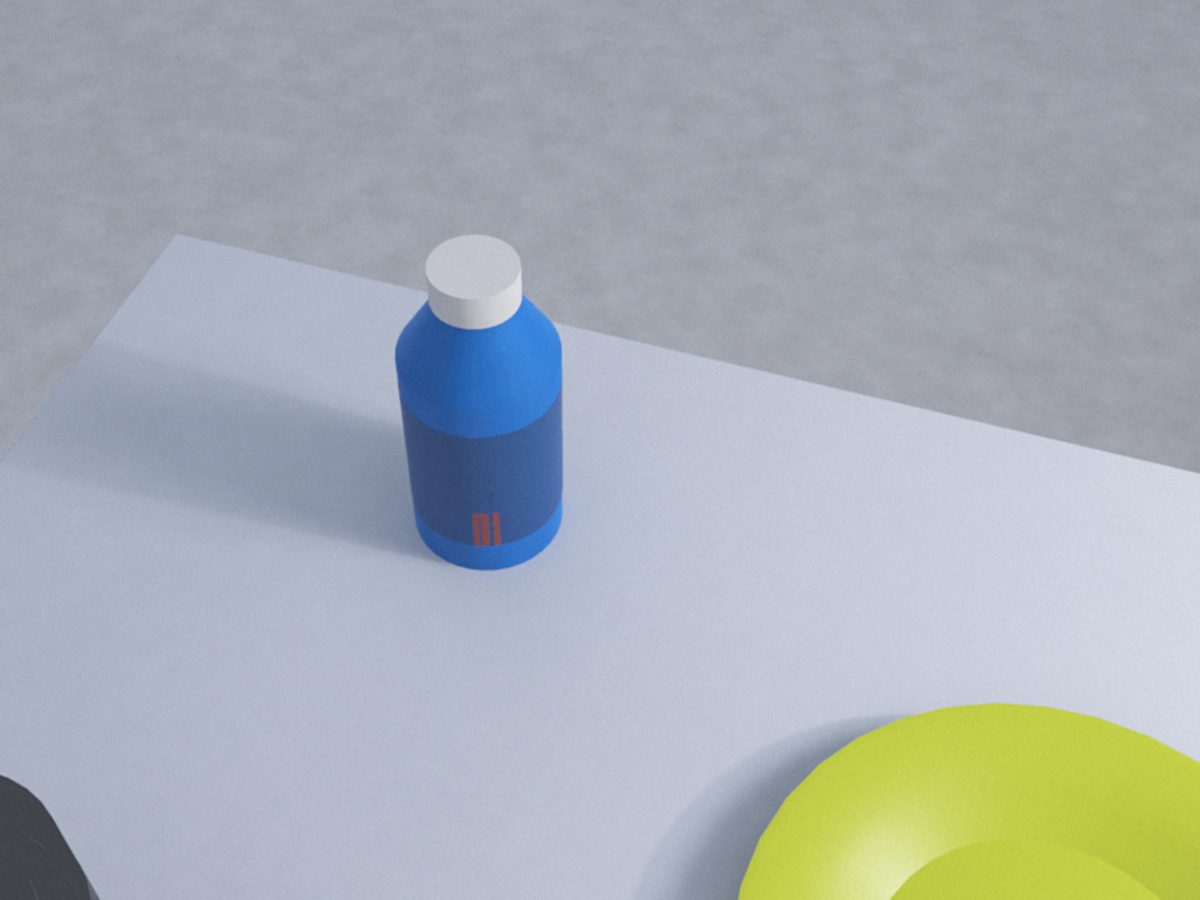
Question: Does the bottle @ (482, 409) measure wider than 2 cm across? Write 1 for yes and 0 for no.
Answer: 1

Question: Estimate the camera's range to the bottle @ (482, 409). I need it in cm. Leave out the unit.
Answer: 47.1

